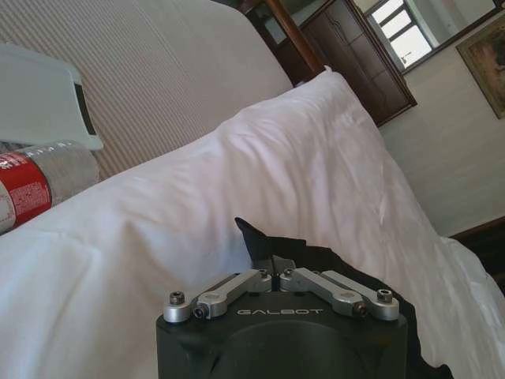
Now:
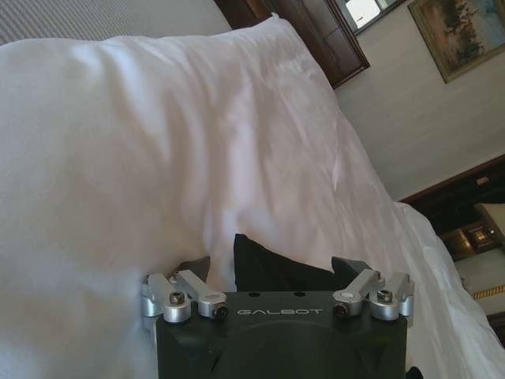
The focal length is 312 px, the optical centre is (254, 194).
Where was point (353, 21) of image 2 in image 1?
[399, 62]
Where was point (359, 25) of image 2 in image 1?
[406, 65]
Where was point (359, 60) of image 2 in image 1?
[406, 98]
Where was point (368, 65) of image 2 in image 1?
[415, 104]
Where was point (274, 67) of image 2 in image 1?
[332, 124]
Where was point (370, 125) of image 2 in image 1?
[418, 160]
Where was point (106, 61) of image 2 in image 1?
[253, 149]
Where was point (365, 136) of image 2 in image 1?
[413, 170]
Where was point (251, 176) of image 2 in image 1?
[325, 213]
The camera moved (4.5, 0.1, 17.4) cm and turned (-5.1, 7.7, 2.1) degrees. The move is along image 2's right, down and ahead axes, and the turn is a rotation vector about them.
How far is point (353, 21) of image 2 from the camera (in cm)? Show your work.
Match in image 1: (399, 62)
Lens distortion: small
Corrected for the turn = (399, 62) rotated by (5.1, -7.7, -2.1) degrees = (350, 31)
Shift in y = 31 − 21 = 10 px
Pixels from centre = 31 − 194 = -163 px
Depth = (focal length × move down − pixels from centre × move ahead) / shift = (312 × 0.1 − (-163) × 17.4) / 10 = (31.2 − (-2836.2)) / 10 = 2867.4 / 10 = 286.7 cm
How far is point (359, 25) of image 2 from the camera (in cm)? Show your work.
Match in image 1: (406, 65)
Lens distortion: small
Corrected for the turn = (406, 65) rotated by (5.1, -7.7, -2.1) degrees = (357, 34)
Shift in y = 34 − 25 = 9 px, too small to triangulate
Depth ≈ 283.1 cm
